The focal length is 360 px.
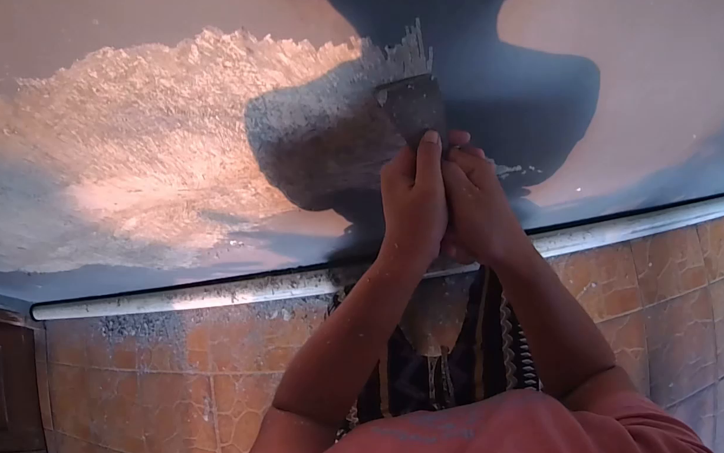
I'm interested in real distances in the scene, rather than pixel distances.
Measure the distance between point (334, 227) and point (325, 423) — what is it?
1.246 feet

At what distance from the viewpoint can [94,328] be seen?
3.164ft

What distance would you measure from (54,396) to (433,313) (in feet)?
4.536

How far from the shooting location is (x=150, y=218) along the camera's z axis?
1.671 ft

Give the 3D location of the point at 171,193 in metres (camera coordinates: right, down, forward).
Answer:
(-0.259, -0.047, 0.444)

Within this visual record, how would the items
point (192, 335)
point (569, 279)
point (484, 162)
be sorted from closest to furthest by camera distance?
point (484, 162)
point (569, 279)
point (192, 335)

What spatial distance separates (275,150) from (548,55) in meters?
0.310

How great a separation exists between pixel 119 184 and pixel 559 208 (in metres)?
0.769

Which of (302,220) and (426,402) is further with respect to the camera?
(302,220)

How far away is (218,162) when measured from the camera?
40.1 cm

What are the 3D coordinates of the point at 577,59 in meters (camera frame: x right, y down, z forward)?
(0.218, -0.167, 0.287)

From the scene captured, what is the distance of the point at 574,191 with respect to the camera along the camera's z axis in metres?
0.619

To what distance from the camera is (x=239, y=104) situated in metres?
0.316

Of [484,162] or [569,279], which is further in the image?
[569,279]

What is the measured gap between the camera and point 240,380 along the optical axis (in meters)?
0.859

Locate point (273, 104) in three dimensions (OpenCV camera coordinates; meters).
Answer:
(-0.083, -0.116, 0.325)

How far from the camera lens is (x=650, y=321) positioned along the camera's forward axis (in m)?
0.703

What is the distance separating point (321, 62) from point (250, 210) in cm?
31.5

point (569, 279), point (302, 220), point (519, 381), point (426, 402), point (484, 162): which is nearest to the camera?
point (484, 162)

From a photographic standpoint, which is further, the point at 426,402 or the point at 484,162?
the point at 426,402

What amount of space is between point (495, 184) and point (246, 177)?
30.4 cm

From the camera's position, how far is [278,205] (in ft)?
1.759

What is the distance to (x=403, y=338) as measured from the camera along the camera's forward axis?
0.647 meters
